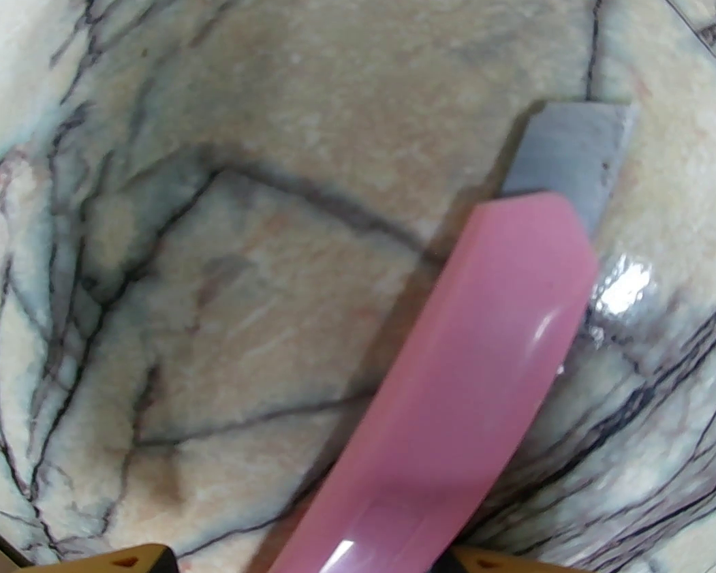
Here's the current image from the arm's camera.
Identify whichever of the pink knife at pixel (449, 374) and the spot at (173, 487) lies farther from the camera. The spot at (173, 487)
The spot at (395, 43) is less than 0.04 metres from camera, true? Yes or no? No
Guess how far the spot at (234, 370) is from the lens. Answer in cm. 8.6 centimetres
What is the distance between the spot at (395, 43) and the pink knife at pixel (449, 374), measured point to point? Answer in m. 0.054 metres
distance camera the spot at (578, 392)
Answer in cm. 7.8 centimetres
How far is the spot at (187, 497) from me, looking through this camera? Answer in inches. 3.8 inches
